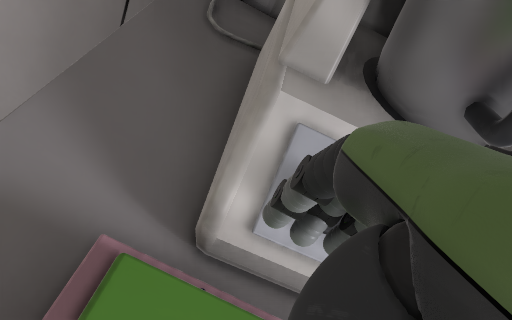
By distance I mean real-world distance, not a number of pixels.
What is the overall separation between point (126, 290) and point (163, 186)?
13.1 cm

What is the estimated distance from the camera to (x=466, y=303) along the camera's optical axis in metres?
0.06

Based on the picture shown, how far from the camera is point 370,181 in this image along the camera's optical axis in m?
0.11

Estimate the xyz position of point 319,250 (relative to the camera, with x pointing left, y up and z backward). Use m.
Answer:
(-0.043, -0.061, -0.309)

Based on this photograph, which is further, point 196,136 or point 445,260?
point 196,136

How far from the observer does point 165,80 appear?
449 mm

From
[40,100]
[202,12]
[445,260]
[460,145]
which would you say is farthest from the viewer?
[202,12]

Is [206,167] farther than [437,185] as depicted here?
Yes

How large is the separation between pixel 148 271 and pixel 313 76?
0.19 meters

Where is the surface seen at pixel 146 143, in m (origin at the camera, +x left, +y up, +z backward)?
(0.091, 0.014, -0.379)

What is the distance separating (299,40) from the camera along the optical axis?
13.41 inches

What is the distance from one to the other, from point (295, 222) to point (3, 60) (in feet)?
2.54

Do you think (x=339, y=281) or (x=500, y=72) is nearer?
(x=339, y=281)

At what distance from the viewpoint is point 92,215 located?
311 mm

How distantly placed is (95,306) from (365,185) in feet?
0.54

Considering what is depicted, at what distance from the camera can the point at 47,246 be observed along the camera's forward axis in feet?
0.93

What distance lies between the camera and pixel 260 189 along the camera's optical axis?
310 mm

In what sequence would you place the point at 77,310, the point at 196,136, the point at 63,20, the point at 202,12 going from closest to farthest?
1. the point at 77,310
2. the point at 196,136
3. the point at 202,12
4. the point at 63,20

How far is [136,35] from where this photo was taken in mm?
482

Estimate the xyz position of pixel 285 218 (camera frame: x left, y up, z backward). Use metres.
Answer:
(-0.014, -0.027, -0.209)

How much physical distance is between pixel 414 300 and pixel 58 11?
769 mm

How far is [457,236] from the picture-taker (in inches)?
2.79

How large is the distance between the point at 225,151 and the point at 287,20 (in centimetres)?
13.8
